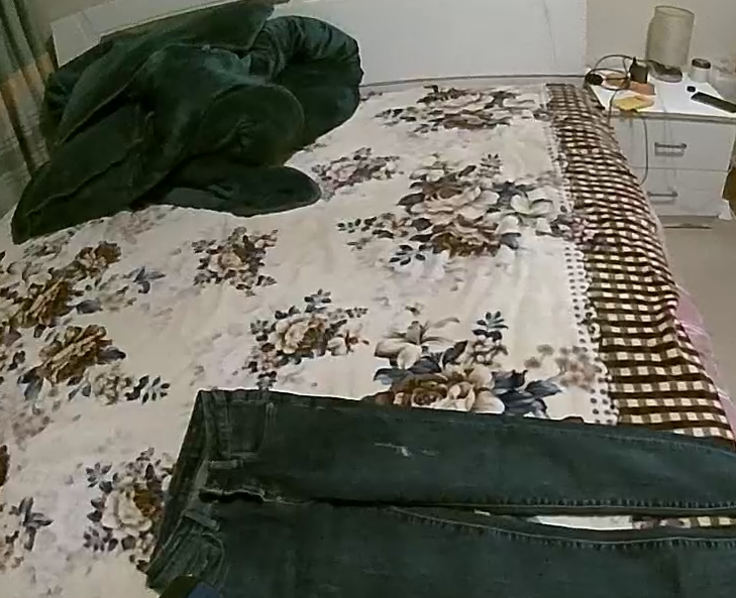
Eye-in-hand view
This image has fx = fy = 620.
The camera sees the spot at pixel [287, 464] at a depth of 85.2cm.
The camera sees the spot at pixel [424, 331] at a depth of 103.5cm.
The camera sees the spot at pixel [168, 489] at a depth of 87.5cm.
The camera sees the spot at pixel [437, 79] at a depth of 198.2cm.
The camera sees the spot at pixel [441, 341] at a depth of 101.0cm.
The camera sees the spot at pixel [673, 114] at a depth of 169.0cm.
